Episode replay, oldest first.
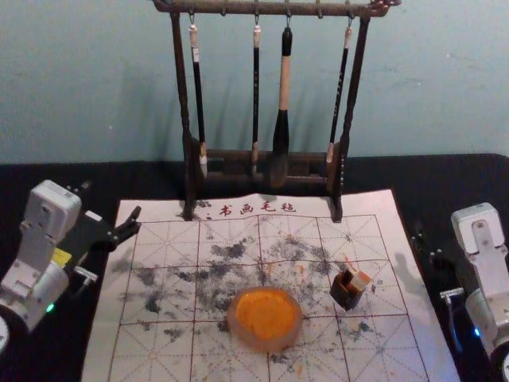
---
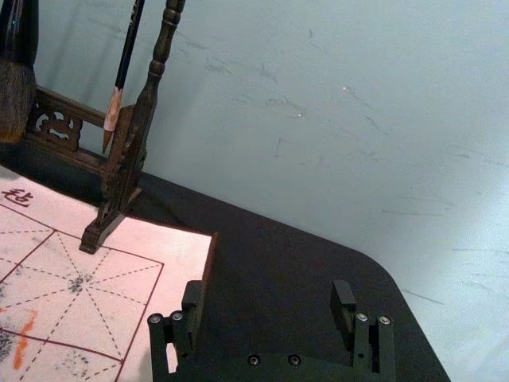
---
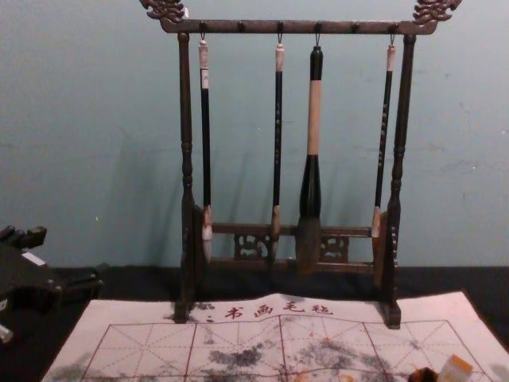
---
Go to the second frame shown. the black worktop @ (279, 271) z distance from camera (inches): 13.9
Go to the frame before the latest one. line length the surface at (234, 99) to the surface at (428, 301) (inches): 17.9
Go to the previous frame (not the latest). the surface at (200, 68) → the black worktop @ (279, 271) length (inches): 10.1
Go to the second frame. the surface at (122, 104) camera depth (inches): 15.6
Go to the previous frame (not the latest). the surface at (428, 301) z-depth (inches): 20.4
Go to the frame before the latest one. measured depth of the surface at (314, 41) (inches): 14.3
